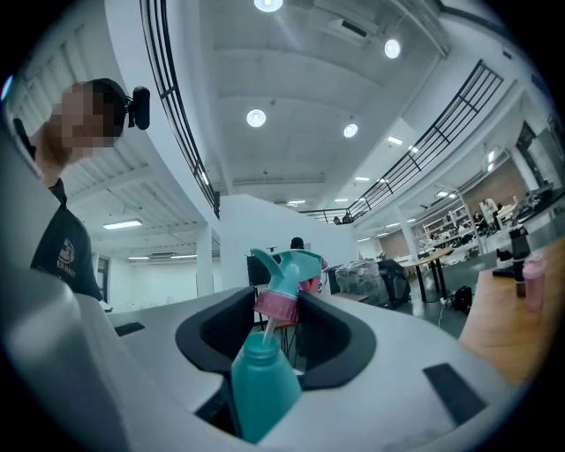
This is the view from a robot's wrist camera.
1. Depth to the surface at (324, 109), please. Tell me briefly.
Close to 328 centimetres.
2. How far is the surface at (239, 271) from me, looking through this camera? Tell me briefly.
Roughly 283 centimetres from the viewpoint.
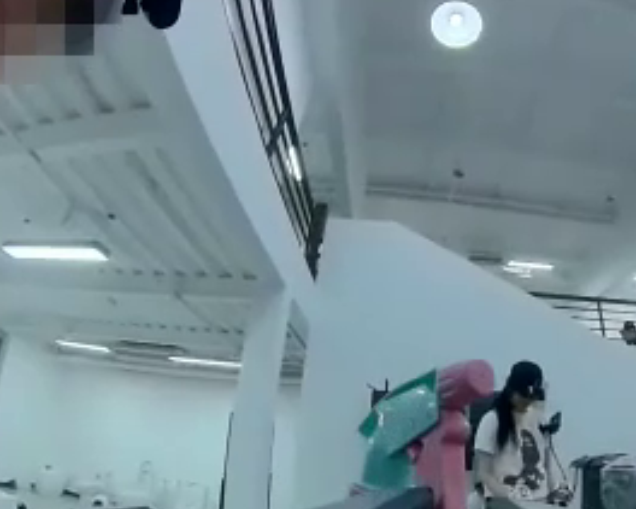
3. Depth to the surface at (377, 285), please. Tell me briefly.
Close to 342 centimetres.
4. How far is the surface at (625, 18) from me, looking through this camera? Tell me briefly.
Roughly 277 centimetres from the viewpoint.
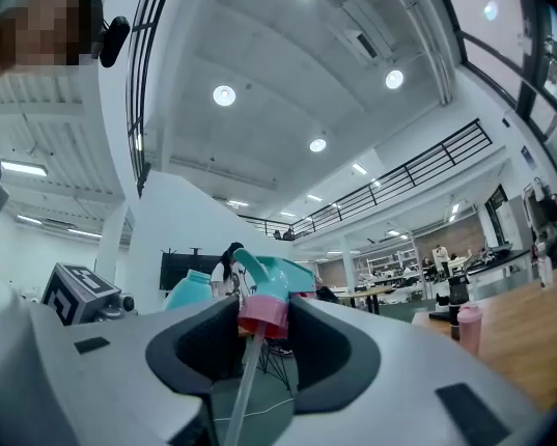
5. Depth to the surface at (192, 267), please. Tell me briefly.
Close to 243 centimetres.
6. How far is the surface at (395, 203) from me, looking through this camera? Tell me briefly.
Roughly 328 centimetres from the viewpoint.
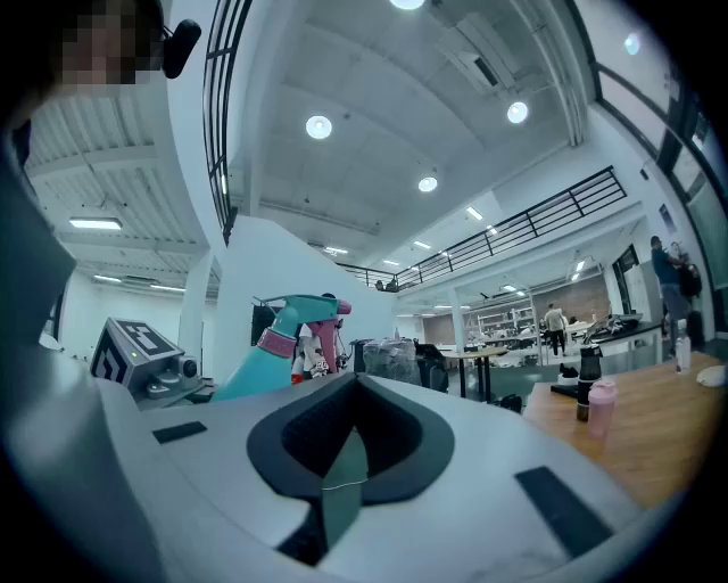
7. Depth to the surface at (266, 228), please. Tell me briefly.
Close to 301 centimetres.
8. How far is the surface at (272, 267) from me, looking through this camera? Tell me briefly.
Roughly 291 centimetres from the viewpoint.
